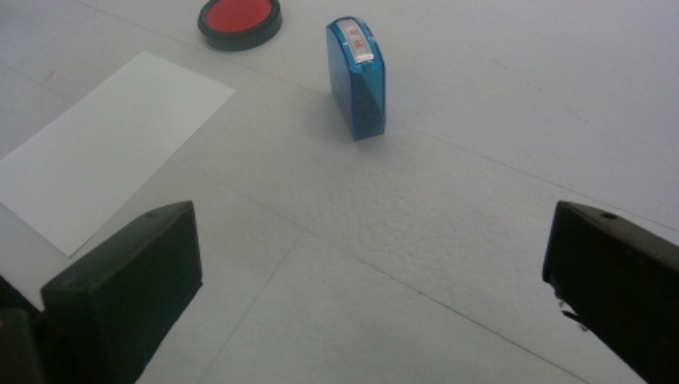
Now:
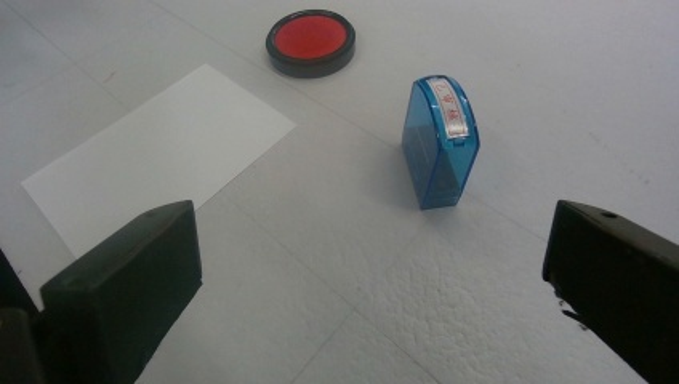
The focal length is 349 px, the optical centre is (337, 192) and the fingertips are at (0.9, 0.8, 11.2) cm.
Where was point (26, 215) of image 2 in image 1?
out of view
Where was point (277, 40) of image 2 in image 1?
[209, 19]
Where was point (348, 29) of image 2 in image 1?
[272, 1]
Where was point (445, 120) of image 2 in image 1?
[353, 50]
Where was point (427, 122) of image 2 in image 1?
[341, 60]
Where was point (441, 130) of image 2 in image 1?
[351, 61]
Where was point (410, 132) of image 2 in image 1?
[335, 77]
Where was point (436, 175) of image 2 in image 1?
[356, 102]
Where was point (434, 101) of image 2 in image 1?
[344, 39]
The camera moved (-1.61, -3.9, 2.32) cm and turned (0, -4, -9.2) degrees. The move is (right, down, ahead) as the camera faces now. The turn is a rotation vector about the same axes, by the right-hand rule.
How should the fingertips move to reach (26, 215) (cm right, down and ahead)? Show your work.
Same point in image 1: out of view, so can't triangulate
Depth ≈ 21.3 cm
Right of the camera ≈ -19.2 cm
Down from the camera ≈ 1.4 cm
Offset = (right, down, depth) - fingertips = (-19.2, 1.4, 21.3) - (0.9, 0.8, 11.2) = (-20.1, 0.6, 10.1) cm
Would the fingertips close on that exact spot? no
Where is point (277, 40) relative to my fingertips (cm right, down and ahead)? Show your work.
Same point in image 1: (209, 19)
Lens distortion: small
With the camera's turn undone = (209, 19) rotated by (0, 4, 9.2) degrees = (264, 6)
Disparity in y = 6 - 40 = -34 px
Pixels from centre = 6 - 192 = -186 px
Depth = (focal length × move down - pixels from centre × move ahead) / disparity = (349 × (-3.9) - (-186) × 2.32) / (-34) = (-1361.1 - (-431.52)) / (-34) = -929.58 / (-34) = 27.3 cm
Right of the camera = (x - centre x) × depth / focal length = (277 - 337) × 27.3 / 349 = -4.7 cm
Down from the camera = (y - centre y) × depth / focal length = (40 - 192) × 27.3 / 349 = -11.9 cm
Offset = (right, down, depth) - fingertips = (-4.7, -11.9, 27.3) - (0.9, 0.8, 11.2) = (-5.6, -12.7, 16.1) cm
Would the fingertips close on that exact spot? no
